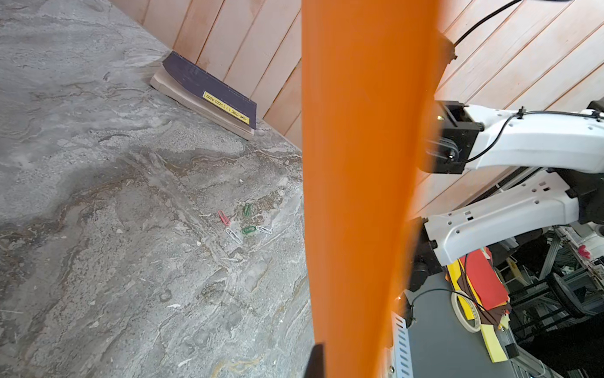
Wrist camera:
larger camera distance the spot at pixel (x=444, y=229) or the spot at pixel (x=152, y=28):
the spot at pixel (x=152, y=28)
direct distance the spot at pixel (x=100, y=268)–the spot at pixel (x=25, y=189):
103 mm
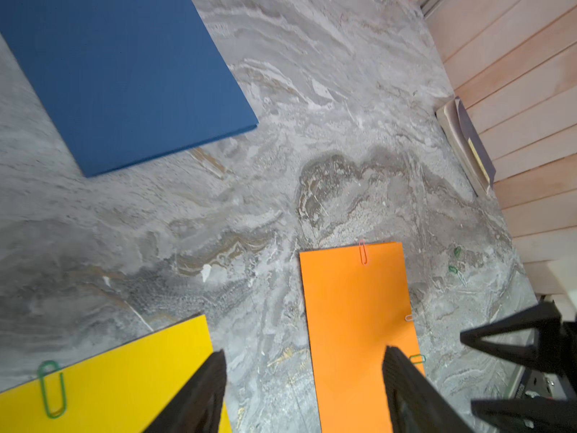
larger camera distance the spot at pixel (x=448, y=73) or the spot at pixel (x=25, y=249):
the spot at pixel (x=448, y=73)
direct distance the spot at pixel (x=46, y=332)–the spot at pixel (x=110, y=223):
67 mm
